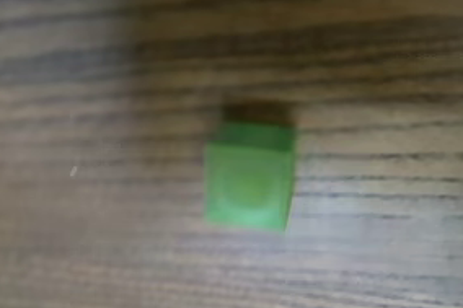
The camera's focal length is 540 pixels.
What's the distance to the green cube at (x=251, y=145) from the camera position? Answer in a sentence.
The estimated depth of the green cube at (x=251, y=145) from the camera is 157 mm.

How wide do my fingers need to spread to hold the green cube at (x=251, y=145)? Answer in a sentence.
The green cube at (x=251, y=145) measures 26 mm across.

